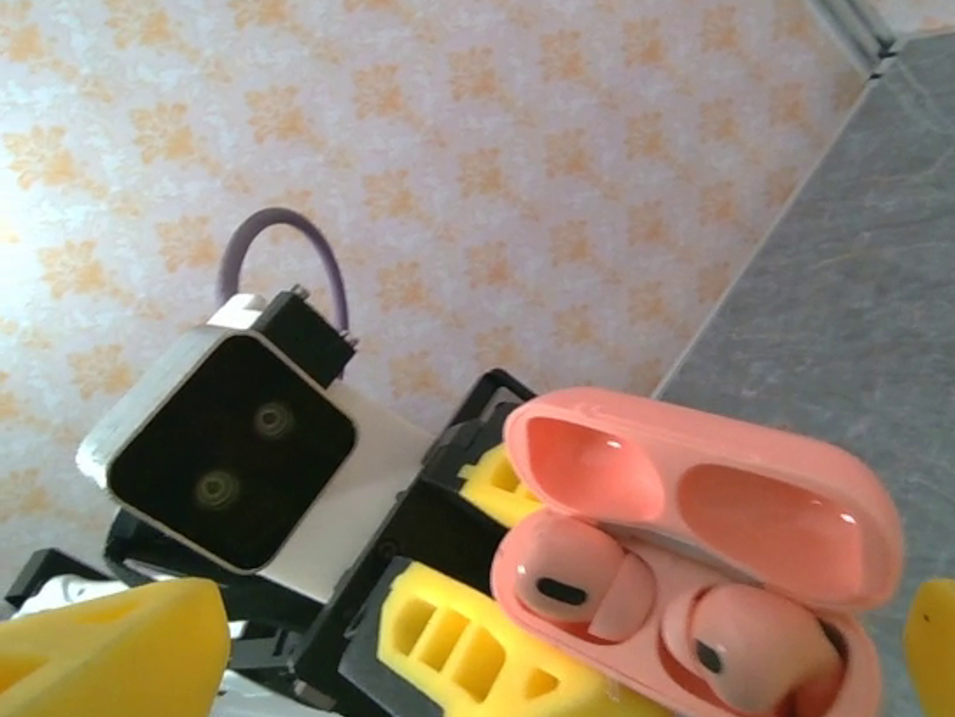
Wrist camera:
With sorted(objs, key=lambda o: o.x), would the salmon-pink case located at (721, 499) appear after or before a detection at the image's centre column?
after

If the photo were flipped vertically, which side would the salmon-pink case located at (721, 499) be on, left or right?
right

